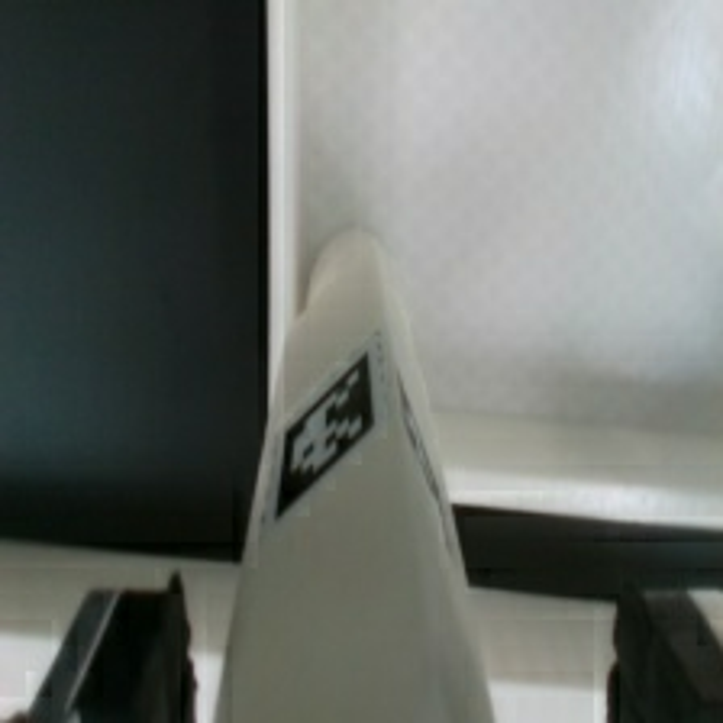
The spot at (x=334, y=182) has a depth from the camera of 16.6 cm.
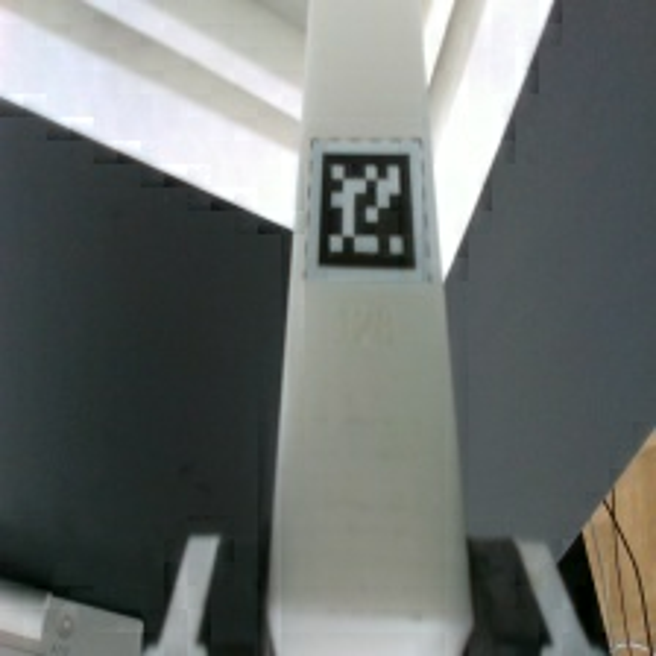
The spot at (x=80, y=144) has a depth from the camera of 20.2 cm.
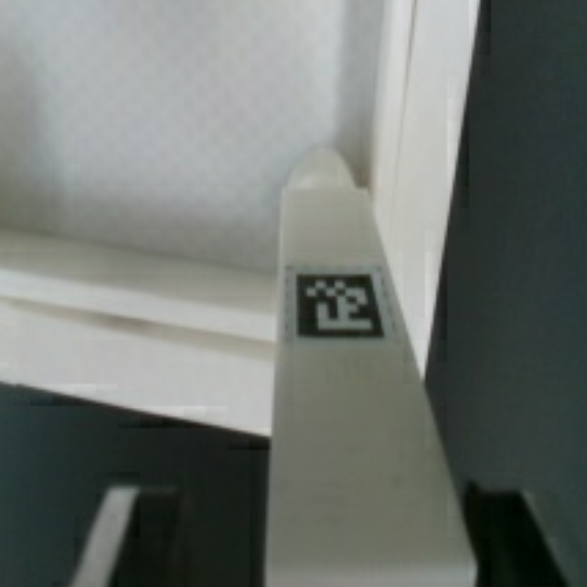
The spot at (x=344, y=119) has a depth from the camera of 18.3 cm.
